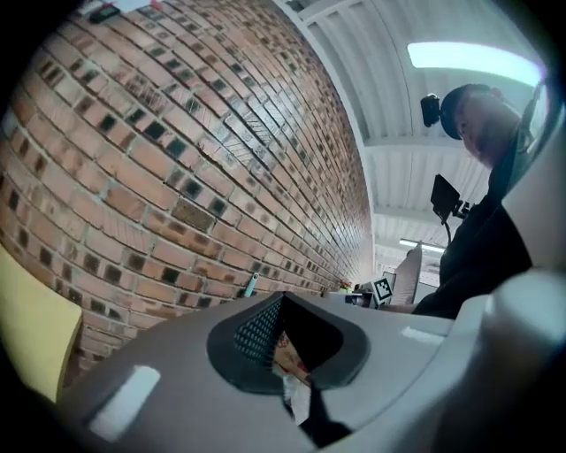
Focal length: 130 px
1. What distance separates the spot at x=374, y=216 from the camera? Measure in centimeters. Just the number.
268
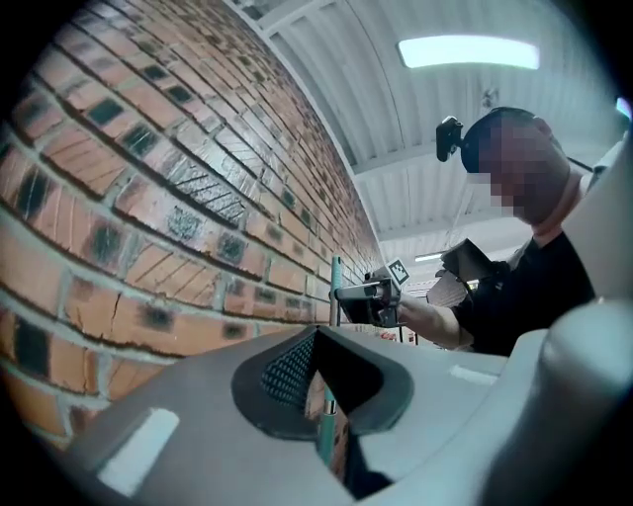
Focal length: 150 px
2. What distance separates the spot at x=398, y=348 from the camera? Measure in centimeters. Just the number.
6
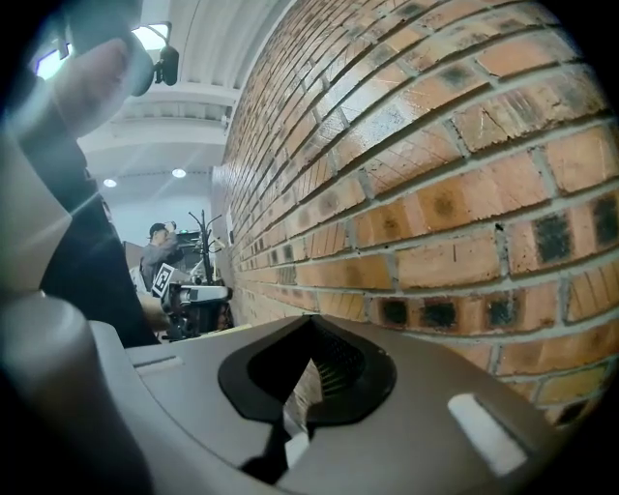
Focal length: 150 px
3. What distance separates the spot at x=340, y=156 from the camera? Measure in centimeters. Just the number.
21
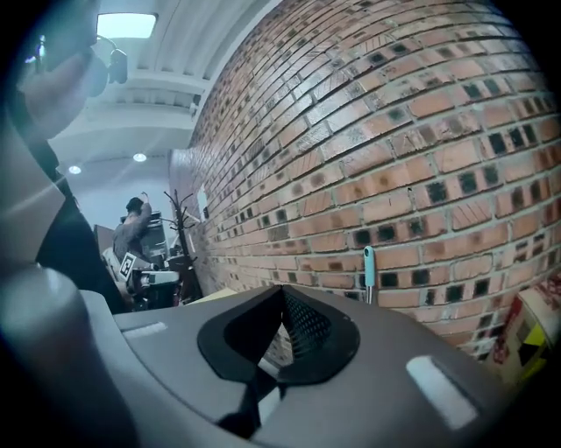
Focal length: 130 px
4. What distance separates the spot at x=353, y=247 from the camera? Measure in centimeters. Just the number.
32
